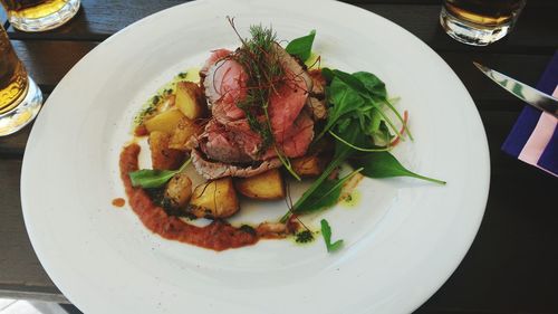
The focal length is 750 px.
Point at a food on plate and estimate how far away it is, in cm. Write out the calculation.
Location: (258, 142)
Edges: (124, 180), (394, 106)
Size in the image = sqrt((394 - 124)^2 + (180 - 106)^2) = 280 px
True size: about 18.1 cm
Depth = focal length * true size / size in the image = 750 * 18.1 / 280 = 48.5 cm
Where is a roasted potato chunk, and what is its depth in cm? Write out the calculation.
Location: (262, 186)
Edges: (237, 187), (284, 184)
Size in the image = sqrt((284 - 237)^2 + (187 - 184)^2) = 47 px
True size: about 3.0 cm
Depth = focal length * true size / size in the image = 750 * 3.0 / 47 = 47.9 cm
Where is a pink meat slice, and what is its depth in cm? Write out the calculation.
Location: (288, 94)
Edges: (281, 141), (292, 57)
Size in the image = sqrt((292 - 281)^2 + (141 - 57)^2) = 85 px
True size: about 5.4 cm
Depth = focal length * true size / size in the image = 750 * 5.4 / 85 = 47.6 cm
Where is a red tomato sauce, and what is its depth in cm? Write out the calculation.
Location: (173, 224)
Edges: (121, 177), (248, 245)
Size in the image = sqrt((248 - 121)^2 + (245 - 177)^2) = 144 px
True size: about 8.8 cm
Depth = focal length * true size / size in the image = 750 * 8.8 / 144 = 45.8 cm
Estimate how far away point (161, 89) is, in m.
0.55
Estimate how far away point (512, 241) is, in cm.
45.0
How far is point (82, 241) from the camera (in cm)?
44.1
